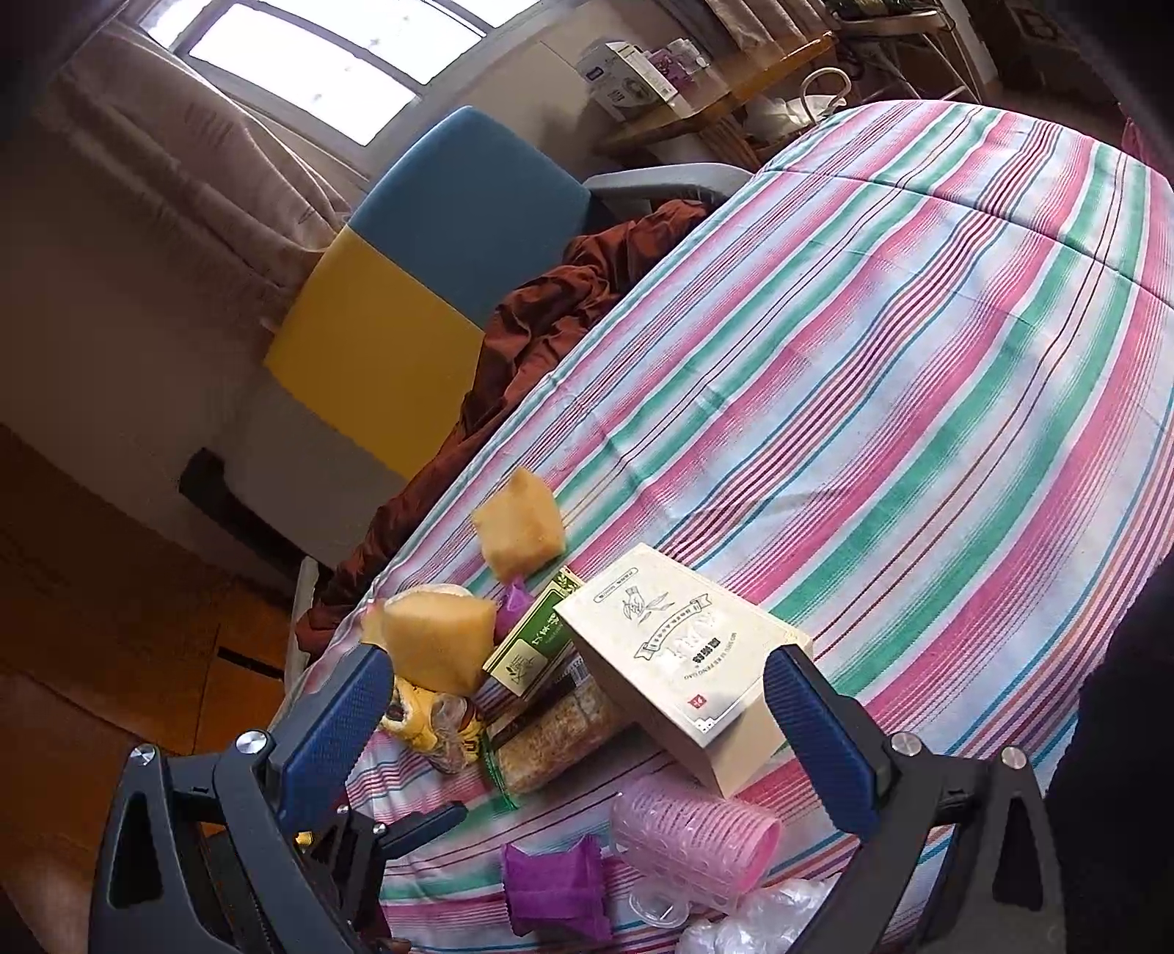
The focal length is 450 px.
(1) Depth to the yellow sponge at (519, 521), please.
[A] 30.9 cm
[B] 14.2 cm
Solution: [A] 30.9 cm
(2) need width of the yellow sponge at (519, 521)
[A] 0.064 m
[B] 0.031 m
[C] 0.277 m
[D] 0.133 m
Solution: [A] 0.064 m
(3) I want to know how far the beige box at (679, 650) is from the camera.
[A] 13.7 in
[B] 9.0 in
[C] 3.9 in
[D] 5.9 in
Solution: [D] 5.9 in
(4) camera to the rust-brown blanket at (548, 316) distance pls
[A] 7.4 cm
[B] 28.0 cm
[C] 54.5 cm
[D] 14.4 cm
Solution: [C] 54.5 cm
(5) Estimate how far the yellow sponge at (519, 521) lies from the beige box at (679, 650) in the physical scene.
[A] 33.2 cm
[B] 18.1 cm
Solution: [B] 18.1 cm
